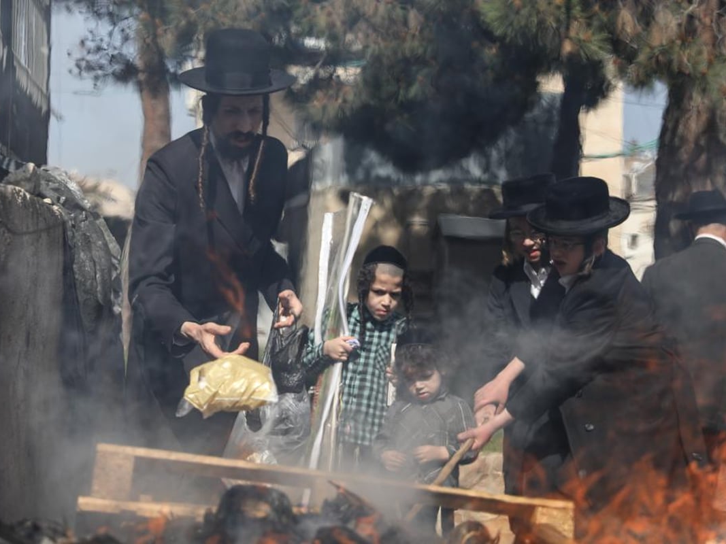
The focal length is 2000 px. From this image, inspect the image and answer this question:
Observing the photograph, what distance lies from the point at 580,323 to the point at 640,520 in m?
0.89

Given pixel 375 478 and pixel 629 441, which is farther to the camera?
pixel 629 441

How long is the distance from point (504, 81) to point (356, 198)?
4.67 meters

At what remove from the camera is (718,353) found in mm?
10373

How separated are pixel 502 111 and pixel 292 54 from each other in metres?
2.10

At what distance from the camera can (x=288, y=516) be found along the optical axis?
6519 millimetres

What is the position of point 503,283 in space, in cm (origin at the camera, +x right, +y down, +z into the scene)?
(74, 6, 1047)

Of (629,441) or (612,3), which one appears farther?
(612,3)

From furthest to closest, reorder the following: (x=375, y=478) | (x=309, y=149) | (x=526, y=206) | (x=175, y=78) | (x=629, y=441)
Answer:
(x=309, y=149) → (x=175, y=78) → (x=526, y=206) → (x=629, y=441) → (x=375, y=478)

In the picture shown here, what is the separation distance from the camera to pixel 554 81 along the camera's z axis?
14246 mm

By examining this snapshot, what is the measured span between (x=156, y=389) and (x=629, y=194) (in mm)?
20802

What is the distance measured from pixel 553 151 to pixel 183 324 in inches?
406

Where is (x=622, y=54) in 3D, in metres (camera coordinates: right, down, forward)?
(1.57, -1.31, 12.07)

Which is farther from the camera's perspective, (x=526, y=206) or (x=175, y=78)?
(x=175, y=78)

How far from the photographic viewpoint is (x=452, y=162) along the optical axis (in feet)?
55.7

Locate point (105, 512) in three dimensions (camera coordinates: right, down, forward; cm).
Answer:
(-86, 81, 670)

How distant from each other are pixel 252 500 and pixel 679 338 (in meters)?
4.53

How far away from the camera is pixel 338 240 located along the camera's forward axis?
9.72 meters

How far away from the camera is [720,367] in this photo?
10373mm

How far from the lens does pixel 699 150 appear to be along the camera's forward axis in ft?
44.3

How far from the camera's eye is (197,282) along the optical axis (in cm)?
929

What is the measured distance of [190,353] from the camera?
8.94 meters

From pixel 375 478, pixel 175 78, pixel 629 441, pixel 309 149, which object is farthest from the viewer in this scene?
pixel 309 149
